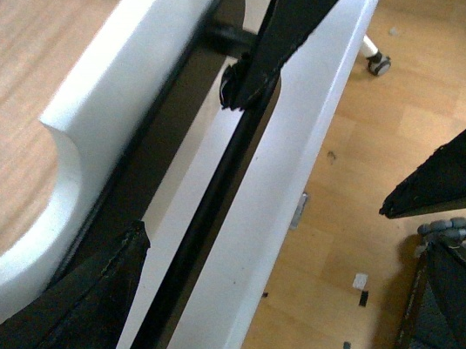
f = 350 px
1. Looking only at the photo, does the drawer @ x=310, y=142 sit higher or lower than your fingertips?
Higher.
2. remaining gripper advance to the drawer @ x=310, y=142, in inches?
~6.8 in.
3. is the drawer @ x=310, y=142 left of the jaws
No.
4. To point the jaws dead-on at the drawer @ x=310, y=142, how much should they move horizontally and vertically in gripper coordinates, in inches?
1.6 in right, 2.5 in down.
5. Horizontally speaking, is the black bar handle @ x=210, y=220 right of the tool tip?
No.
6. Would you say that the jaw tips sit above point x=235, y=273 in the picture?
Yes.
